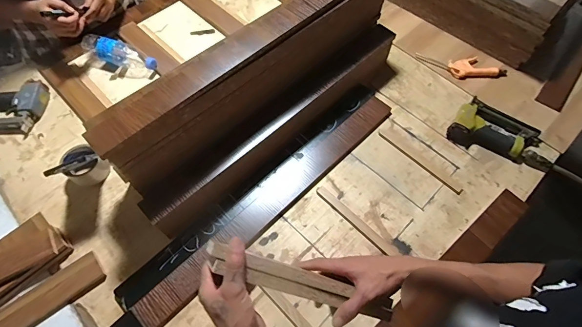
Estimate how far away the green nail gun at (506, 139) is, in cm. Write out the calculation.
Opposite edges: (456, 113), (554, 164)
True size across the line of sight ≈ 27.3 cm
Apparent size = sqrt((554 - 456)^2 + (164 - 113)^2) = 110 px
Focal length ≈ 350 px
Distance from the camera = focal length * true size / apparent size = 350 * 27.3 / 110 = 86.9 cm
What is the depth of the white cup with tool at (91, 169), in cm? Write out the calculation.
Opposite edges: (66, 151), (103, 181)
True size across the line of sight ≈ 11.1 cm
Apparent size = sqrt((103 - 66)^2 + (181 - 151)^2) = 48 px
Distance from the camera = focal length * true size / apparent size = 350 * 11.1 / 48 = 80.9 cm
